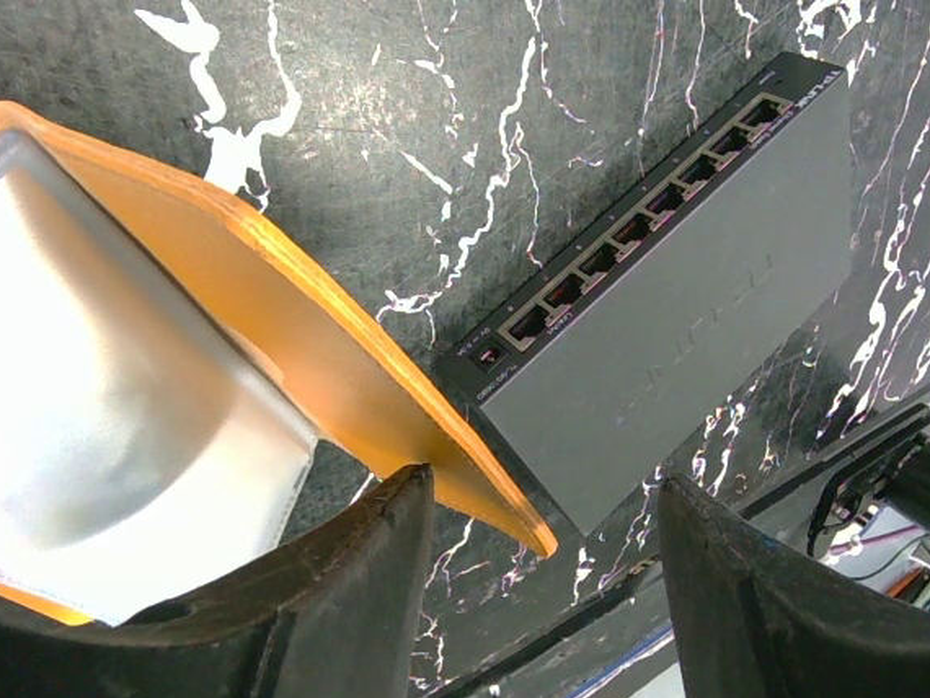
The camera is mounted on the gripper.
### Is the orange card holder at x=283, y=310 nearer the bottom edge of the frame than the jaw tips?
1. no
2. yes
1

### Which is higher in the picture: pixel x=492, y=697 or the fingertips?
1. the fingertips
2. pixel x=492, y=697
1

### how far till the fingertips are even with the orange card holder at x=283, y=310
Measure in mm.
8 millimeters.

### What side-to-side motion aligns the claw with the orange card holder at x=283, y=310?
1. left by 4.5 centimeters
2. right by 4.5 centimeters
1

